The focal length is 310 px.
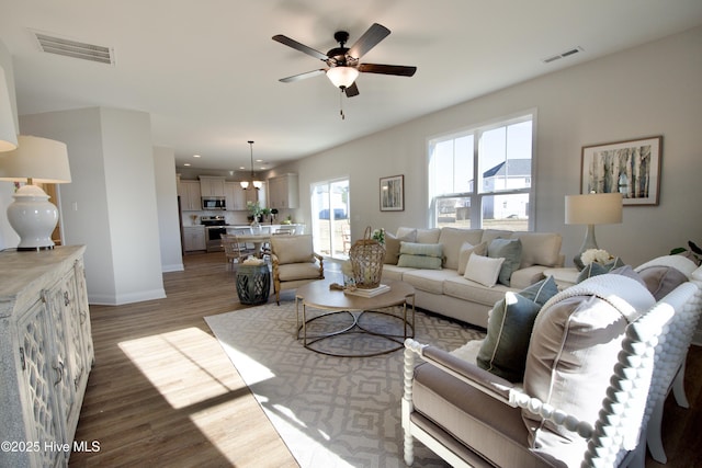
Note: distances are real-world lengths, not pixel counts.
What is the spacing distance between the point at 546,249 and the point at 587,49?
6.40 ft

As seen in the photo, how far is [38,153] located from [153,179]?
273cm

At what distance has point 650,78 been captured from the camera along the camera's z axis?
9.35 ft

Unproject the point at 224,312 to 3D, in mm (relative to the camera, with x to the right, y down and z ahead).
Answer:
(-1654, 1031, 4016)

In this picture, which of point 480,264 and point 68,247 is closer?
point 68,247

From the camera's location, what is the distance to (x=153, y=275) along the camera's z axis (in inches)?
187

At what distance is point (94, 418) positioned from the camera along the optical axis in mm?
1998

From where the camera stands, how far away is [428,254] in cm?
396

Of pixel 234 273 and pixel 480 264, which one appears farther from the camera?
pixel 234 273

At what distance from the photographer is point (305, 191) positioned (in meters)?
8.63

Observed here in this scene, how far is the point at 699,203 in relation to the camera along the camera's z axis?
2.68 meters

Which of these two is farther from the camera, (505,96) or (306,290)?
(505,96)

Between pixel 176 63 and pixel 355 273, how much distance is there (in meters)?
2.71

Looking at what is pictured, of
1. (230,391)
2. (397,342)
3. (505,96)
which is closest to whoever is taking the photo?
(230,391)

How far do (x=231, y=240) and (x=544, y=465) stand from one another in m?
6.24

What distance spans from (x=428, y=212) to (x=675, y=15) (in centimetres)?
321

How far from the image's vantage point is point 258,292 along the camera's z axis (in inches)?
169

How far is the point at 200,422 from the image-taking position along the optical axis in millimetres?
1935

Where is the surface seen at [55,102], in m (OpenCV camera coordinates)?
(-3.81, -1.70, 3.96)

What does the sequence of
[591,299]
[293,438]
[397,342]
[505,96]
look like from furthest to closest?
[505,96], [397,342], [293,438], [591,299]

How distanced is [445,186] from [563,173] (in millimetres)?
1648

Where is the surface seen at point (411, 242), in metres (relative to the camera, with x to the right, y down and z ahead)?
(0.86, 0.12, 4.36)

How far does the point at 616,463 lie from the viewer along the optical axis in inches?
43.0
